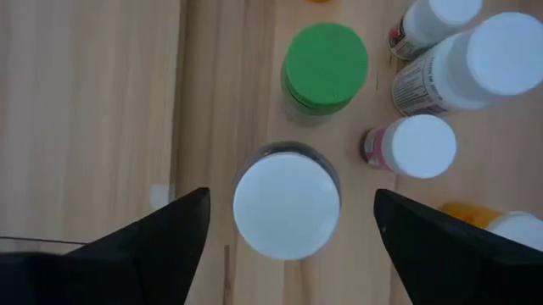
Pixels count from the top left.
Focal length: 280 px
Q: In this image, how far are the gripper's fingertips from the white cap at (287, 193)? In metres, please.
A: 0.014 m
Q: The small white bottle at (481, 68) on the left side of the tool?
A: Nope
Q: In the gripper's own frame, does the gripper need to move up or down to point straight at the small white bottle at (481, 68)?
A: Up
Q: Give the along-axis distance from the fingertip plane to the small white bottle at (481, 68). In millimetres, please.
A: 52 mm
